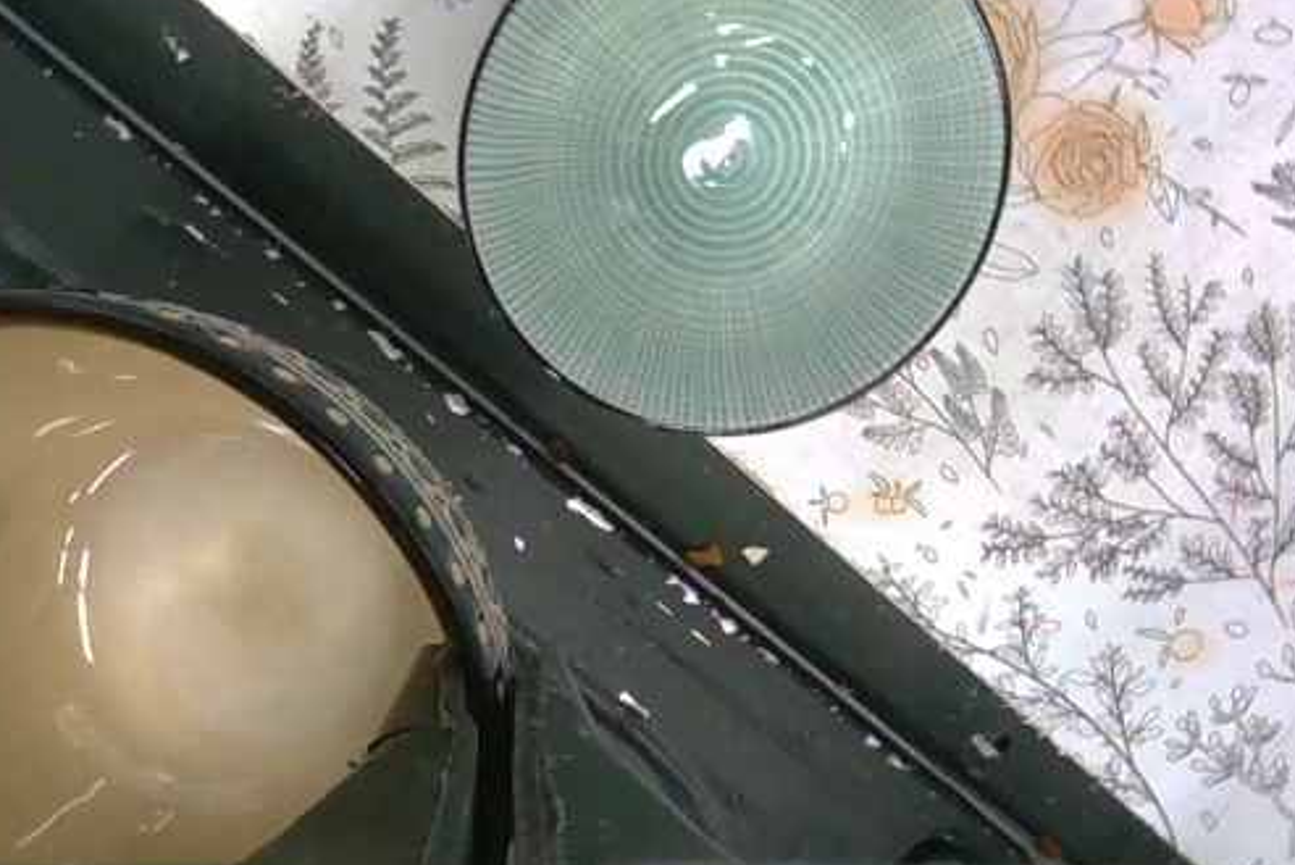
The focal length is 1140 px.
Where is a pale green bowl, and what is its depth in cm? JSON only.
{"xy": [736, 119], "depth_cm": 26.2}
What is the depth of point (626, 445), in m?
0.318
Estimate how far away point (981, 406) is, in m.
0.303
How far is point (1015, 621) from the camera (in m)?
0.321
